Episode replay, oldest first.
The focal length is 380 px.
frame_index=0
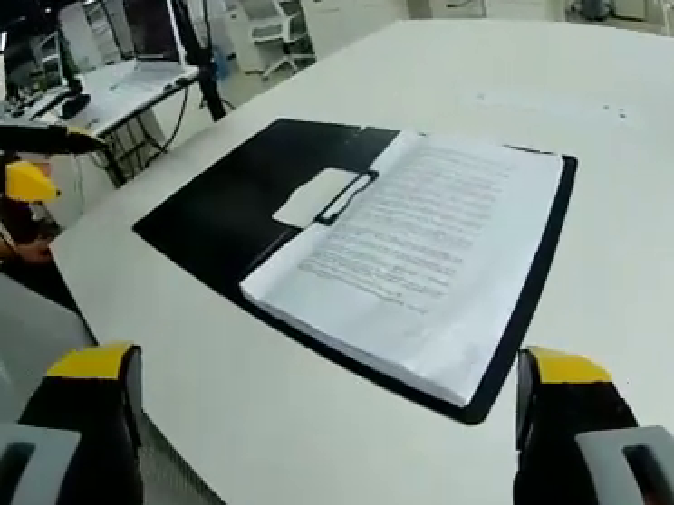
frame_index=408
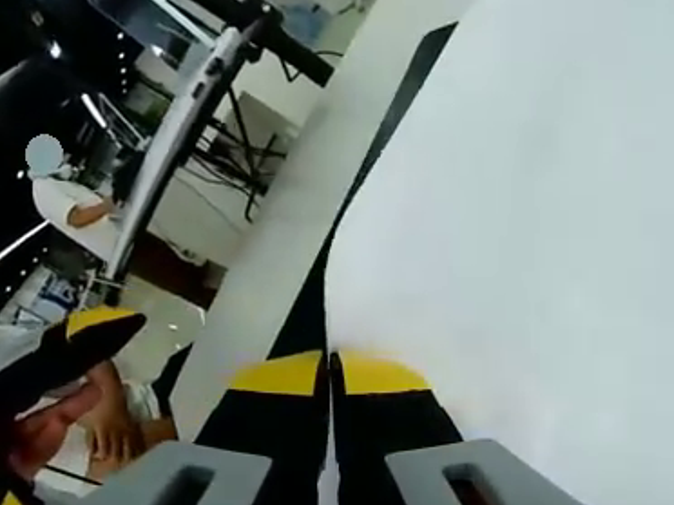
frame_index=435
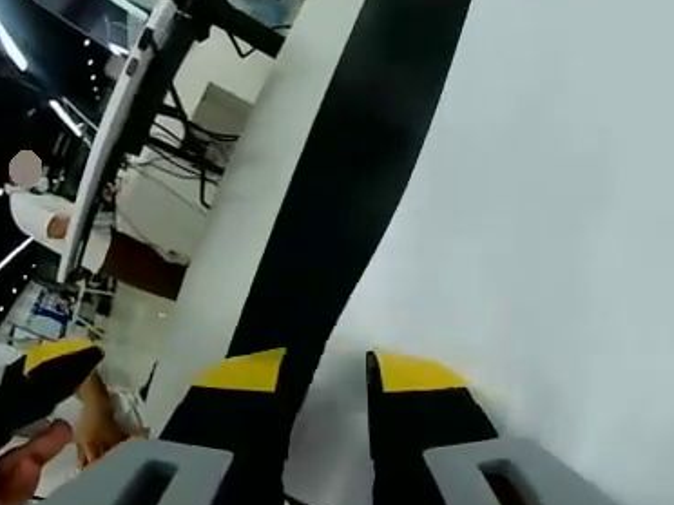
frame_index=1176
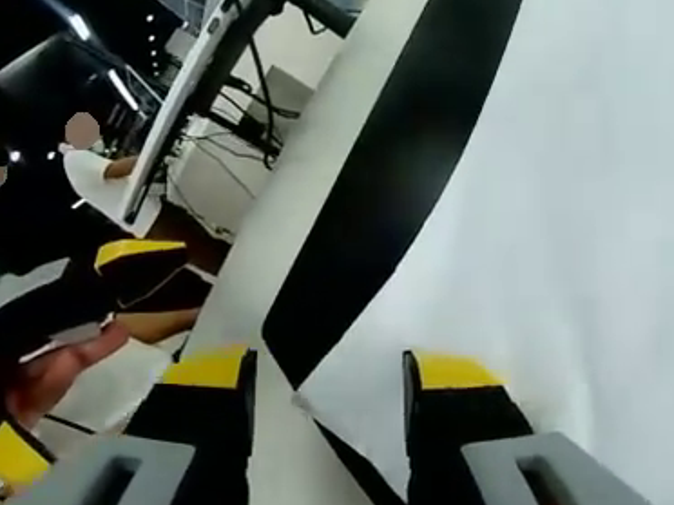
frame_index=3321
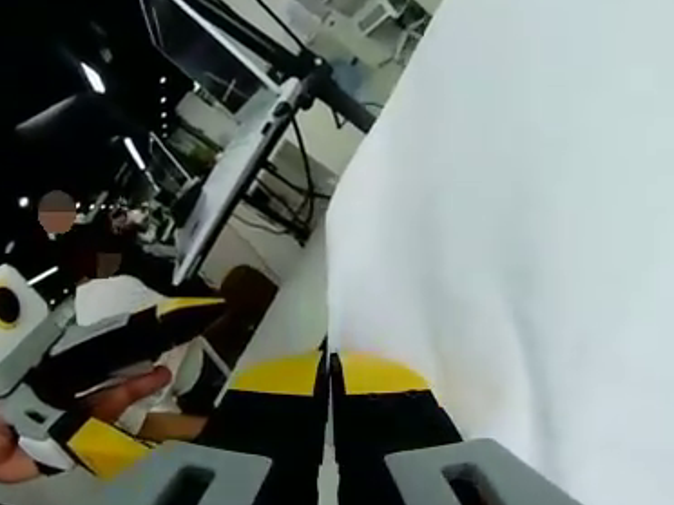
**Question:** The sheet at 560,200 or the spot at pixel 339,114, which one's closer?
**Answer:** The sheet at 560,200

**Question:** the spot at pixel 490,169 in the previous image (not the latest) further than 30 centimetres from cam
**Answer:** No

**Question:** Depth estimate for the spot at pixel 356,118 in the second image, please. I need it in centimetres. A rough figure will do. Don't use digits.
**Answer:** Thirty-two centimetres

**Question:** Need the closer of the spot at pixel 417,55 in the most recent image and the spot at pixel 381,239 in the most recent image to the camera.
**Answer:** The spot at pixel 381,239 in the most recent image

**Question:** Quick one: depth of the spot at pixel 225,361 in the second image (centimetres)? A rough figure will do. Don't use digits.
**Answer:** Thirty-two centimetres

